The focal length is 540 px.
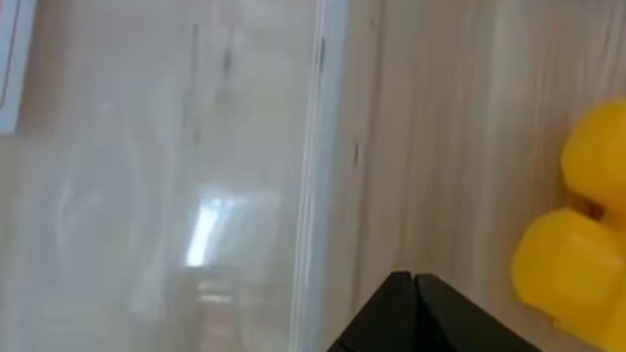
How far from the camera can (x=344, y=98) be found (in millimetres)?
156

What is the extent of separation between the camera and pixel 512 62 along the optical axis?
0.154 metres

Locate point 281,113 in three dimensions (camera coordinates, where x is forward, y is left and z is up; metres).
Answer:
(0.157, 0.009, 0.018)

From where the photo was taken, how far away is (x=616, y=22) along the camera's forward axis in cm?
15.2

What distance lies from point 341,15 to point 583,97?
7.5 centimetres

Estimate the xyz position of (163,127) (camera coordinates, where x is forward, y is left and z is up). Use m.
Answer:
(0.159, 0.042, 0.014)

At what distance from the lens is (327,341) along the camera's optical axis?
150 millimetres

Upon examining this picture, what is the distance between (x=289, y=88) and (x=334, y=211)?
0.038 metres

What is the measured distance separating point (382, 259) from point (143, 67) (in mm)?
88

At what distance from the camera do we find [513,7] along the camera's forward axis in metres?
0.155

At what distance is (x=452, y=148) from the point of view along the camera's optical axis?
152 millimetres

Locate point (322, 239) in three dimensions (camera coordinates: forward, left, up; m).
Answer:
(0.153, -0.003, -0.018)

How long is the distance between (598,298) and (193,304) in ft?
0.352

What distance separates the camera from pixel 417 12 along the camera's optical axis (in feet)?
0.515

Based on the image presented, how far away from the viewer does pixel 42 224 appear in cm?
15.9

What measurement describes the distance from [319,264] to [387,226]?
22mm

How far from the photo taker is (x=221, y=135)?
15.8cm
